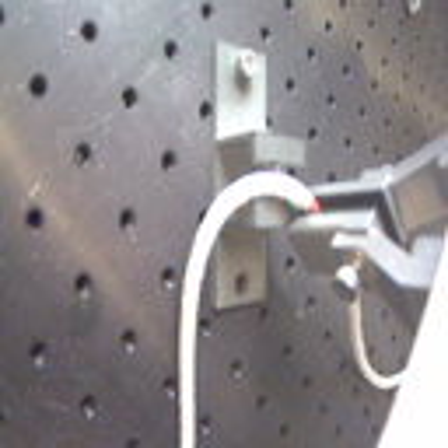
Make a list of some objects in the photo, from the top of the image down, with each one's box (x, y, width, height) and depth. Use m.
- gray metal bracket: [214, 42, 90, 266], 0.135 m
- silver screw: [238, 49, 21, 31], 0.156 m

